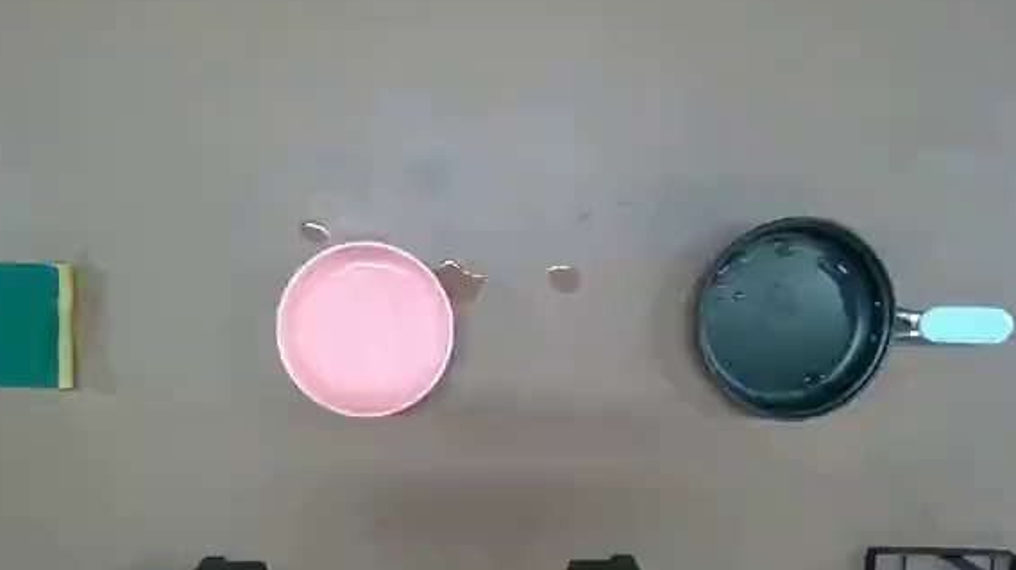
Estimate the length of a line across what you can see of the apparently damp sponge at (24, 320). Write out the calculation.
Actual span ~ 10.0 cm
Endpoints: (23, 386), (25, 263)
Span in pixels = sqrt((25 - 23)**2 + (386 - 263)**2) = 123 px
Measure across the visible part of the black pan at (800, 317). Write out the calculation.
Actual span ~ 14.2 cm
Endpoints: (807, 218), (872, 377)
Span in pixels = sqrt((872 - 807)**2 + (377 - 218)**2) = 172 px
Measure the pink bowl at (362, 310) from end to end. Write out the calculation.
Actual span ~ 13.7 cm
Endpoints: (364, 242), (364, 417)
Span in pixels = 417 - 242 = 175 px
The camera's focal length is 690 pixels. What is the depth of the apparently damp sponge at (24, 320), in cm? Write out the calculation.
Distance from the camera = focal length * actual span / span in pixels = 690 * 10.0 / 123 = 56.1 cm
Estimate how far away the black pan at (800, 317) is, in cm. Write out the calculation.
Distance from the camera = focal length * actual span / span in pixels = 690 * 14.2 / 172 = 57.0 cm
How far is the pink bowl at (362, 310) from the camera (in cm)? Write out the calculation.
Distance from the camera = focal length * actual span / span in pixels = 690 * 13.7 / 175 = 54.0 cm
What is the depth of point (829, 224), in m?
0.546
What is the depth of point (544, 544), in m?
0.603
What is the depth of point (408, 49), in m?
0.553
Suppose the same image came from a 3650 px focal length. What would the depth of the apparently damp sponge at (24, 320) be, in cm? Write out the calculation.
Distance from the camera = focal length * actual span / span in pixels = 3650 * 10.0 / 123 = 296.7 cm
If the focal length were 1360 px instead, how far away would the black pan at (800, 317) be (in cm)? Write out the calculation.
Distance from the camera = focal length * actual span / span in pixels = 1360 * 14.2 / 172 = 112.3 cm
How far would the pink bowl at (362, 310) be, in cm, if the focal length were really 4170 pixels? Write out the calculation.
Distance from the camera = focal length * actual span / span in pixels = 4170 * 13.7 / 175 = 326.5 cm
